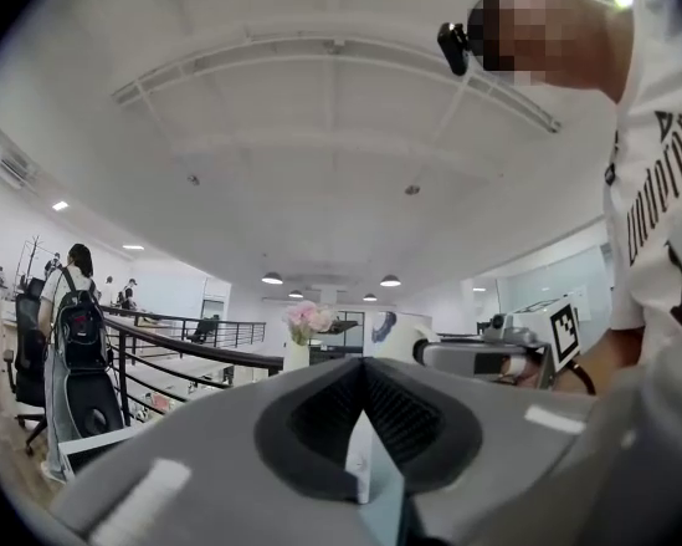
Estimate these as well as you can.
The z-distance from the camera to pixel (478, 112) is 1.53 meters.
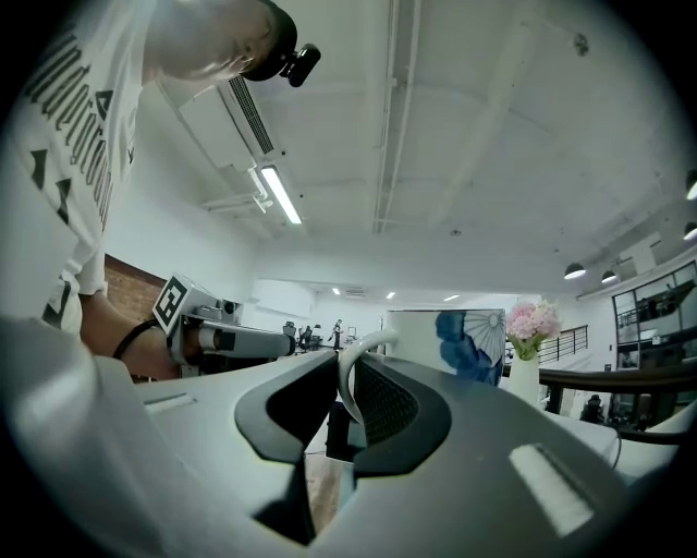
The z-distance from the camera to pixel (353, 204) is 2.98 meters.
